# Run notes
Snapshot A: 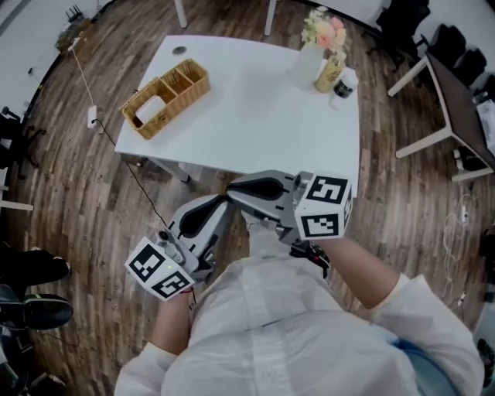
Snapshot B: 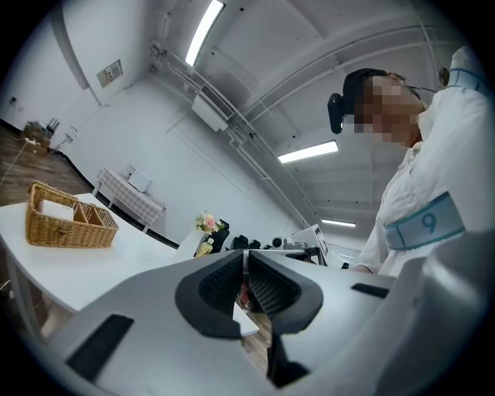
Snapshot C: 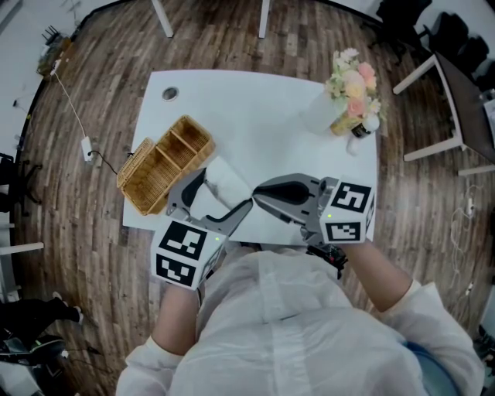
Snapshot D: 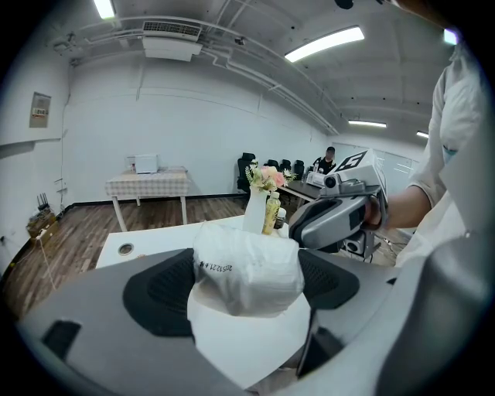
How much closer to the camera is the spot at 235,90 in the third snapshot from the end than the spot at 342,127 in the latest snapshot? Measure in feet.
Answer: 5.7 ft
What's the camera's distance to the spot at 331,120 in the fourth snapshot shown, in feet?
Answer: 12.1 ft
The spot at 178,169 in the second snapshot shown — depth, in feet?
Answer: 7.9 ft
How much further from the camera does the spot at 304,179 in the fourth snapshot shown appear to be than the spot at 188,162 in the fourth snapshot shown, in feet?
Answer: 1.1 ft
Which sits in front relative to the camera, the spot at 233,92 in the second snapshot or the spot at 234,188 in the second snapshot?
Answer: the spot at 233,92 in the second snapshot
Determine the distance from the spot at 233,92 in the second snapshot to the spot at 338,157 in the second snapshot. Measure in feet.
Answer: 9.8 ft
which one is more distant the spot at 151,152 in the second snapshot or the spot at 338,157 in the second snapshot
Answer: the spot at 338,157 in the second snapshot
